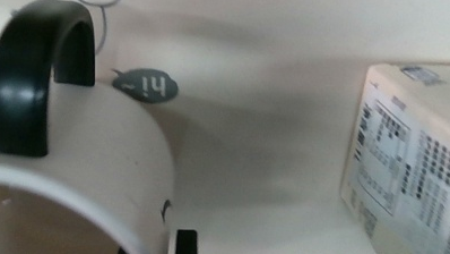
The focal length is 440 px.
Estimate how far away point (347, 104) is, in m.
0.200
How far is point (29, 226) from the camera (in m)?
0.207
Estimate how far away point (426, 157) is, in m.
0.153
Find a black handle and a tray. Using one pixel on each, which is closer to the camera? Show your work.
Black handle: at (48, 37), depth ≈ 10.6 cm
Tray: at (244, 17), depth ≈ 18.2 cm
Depths: 10.6 < 18.2
Closer: black handle
